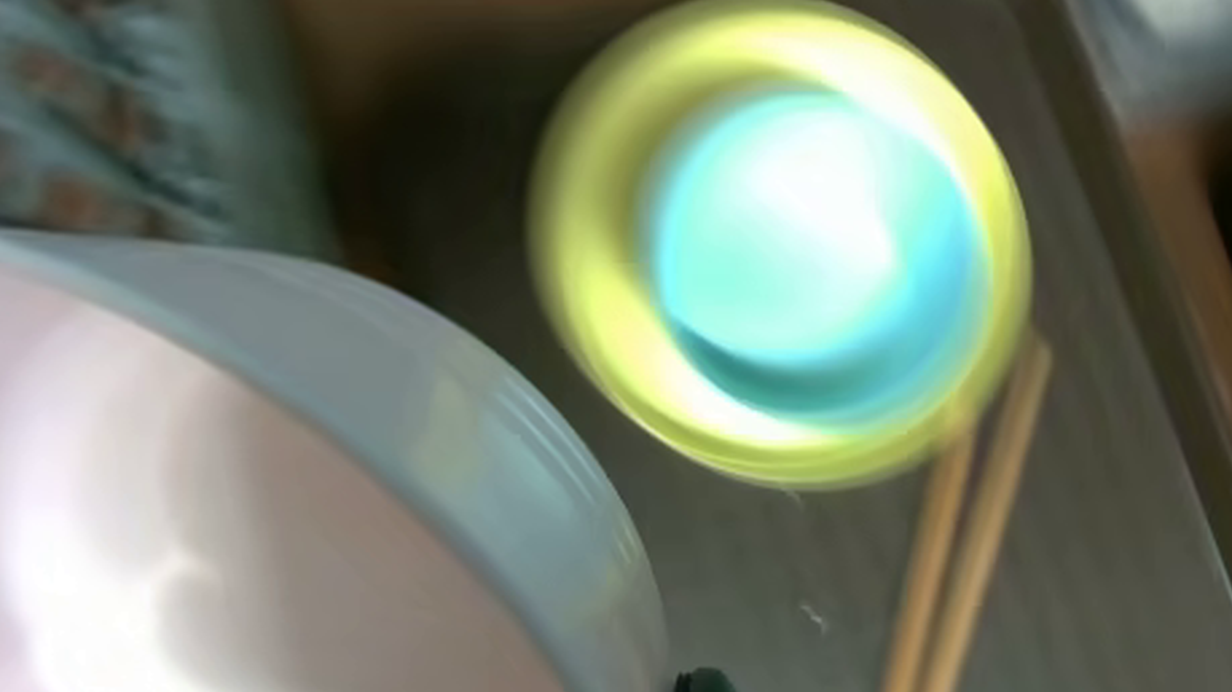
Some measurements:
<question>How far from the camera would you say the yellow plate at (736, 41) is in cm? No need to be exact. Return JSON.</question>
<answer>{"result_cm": 35}</answer>
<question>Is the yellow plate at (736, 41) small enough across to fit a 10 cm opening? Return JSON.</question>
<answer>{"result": false}</answer>
